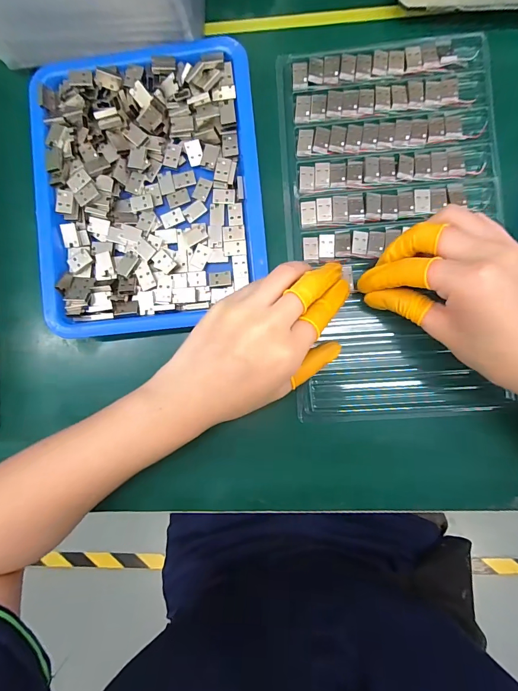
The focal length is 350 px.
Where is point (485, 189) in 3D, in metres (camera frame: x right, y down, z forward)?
(0.171, -0.118, 0.263)

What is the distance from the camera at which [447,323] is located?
8.44 inches

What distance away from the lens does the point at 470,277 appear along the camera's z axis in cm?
18.4

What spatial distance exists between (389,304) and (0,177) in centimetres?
34.4

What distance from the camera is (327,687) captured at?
20.2cm

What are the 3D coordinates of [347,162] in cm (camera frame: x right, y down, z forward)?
(6.9, -14.2, 27.0)

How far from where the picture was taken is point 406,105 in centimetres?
26.6

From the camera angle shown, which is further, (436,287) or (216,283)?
(216,283)

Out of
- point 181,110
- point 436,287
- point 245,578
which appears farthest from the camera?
point 245,578

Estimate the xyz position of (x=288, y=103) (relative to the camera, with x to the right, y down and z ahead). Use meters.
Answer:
(0.024, -0.193, 0.277)

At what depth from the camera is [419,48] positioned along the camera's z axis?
0.269 meters

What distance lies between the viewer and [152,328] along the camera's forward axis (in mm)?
270

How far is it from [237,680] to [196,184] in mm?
345

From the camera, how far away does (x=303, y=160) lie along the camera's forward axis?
0.895 ft

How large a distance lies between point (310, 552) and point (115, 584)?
997mm

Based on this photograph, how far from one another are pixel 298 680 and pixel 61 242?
0.343 meters

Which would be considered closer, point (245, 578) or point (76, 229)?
point (76, 229)

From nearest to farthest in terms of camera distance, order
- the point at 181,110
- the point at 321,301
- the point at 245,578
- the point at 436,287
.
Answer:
the point at 436,287 < the point at 321,301 < the point at 181,110 < the point at 245,578

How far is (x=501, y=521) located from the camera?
1008mm

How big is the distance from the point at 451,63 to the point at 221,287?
242mm

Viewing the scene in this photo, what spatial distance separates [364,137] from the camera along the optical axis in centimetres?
26.8

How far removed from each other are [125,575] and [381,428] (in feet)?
3.802
